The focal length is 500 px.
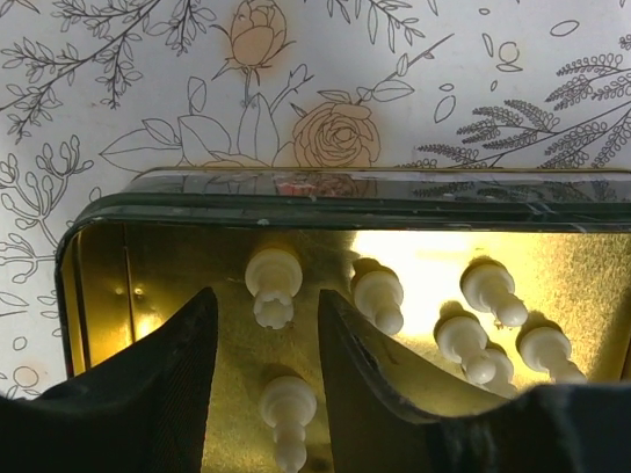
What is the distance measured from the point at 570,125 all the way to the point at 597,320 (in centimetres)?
6.6

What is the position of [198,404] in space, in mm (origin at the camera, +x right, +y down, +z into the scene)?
(-25, 36, 105)

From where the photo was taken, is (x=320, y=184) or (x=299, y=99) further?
(x=299, y=99)

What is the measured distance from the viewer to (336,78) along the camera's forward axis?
0.491 ft

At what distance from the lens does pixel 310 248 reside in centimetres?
16.0

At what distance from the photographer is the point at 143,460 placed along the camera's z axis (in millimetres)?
61

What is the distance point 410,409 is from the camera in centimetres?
6.4

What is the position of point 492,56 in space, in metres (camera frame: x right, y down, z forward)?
(0.051, -0.053, 0.151)

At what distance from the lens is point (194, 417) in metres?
0.099

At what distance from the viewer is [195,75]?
14.6 cm

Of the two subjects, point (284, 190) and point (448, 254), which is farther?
point (448, 254)

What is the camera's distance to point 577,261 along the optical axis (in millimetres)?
168

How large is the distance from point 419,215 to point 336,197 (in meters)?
0.018

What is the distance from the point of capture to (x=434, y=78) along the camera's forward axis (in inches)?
5.98

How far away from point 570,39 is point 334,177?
0.080m

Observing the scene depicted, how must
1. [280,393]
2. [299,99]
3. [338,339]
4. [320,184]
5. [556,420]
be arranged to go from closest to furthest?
[556,420], [338,339], [320,184], [299,99], [280,393]

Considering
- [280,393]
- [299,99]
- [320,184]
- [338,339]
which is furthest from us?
[280,393]

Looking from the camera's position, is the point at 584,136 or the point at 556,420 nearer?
the point at 556,420

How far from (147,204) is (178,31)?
0.207 feet

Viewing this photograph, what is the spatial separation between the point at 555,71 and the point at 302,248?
0.091m

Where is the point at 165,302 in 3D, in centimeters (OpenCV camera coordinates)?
(-5.0, 2.2, 16.3)

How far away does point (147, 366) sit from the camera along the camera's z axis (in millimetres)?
85

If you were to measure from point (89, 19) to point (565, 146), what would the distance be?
147 mm
